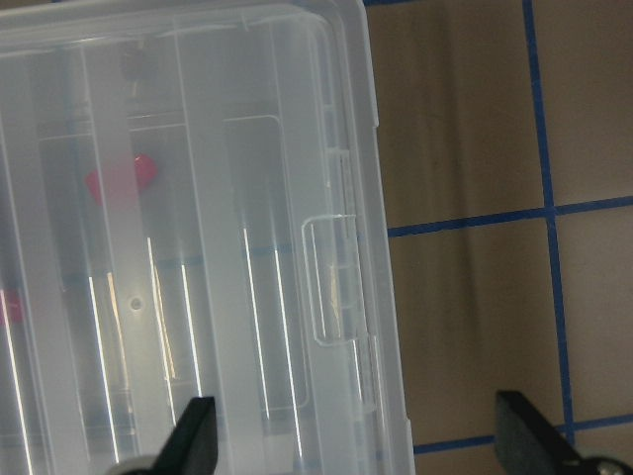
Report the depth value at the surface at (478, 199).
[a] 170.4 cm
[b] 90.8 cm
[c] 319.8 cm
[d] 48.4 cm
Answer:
[d]
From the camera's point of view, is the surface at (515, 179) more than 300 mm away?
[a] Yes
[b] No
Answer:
[a]
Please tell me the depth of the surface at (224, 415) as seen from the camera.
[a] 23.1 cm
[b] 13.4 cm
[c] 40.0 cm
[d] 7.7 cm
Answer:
[c]
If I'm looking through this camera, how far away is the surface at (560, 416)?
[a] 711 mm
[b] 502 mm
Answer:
[b]
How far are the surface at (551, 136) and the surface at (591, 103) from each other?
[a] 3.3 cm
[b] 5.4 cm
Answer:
[b]
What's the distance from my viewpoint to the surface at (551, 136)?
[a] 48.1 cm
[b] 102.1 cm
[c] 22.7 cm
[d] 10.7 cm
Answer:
[a]
